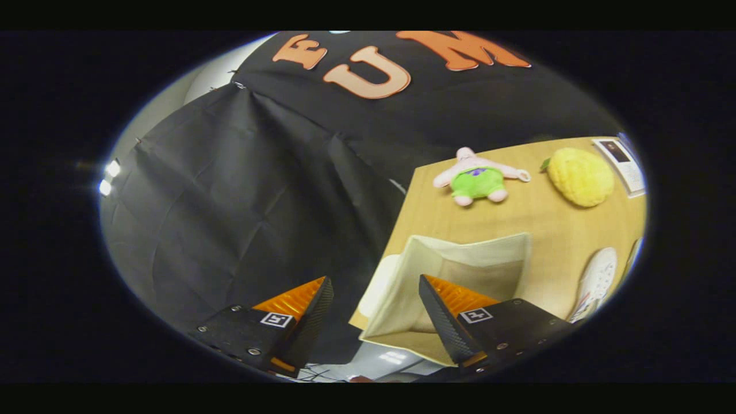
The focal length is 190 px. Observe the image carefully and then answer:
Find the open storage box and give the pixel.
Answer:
(460,270)

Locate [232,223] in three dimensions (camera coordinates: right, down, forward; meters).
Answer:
(-0.605, 0.043, 0.644)

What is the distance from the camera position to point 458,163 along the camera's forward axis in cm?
48.3

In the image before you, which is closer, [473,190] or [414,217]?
[473,190]

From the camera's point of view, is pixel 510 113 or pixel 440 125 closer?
pixel 510 113

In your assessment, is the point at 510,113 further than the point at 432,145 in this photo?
No

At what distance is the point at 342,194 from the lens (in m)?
1.015

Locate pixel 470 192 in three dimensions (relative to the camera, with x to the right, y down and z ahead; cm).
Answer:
(24.9, -6.4, 43.7)

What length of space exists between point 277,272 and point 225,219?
0.373 metres

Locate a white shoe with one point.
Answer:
[598, 282]

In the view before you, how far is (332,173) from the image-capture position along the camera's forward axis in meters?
0.961

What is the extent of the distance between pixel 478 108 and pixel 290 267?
1137 mm

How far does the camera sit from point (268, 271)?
2.452 feet

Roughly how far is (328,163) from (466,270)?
0.839 metres

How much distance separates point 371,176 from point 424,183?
1.432 feet

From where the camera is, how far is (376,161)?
102.9 cm

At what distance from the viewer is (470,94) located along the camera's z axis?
46.7 centimetres

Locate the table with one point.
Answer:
(540, 213)

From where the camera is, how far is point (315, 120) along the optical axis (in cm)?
81.5

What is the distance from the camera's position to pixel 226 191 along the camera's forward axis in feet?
2.023
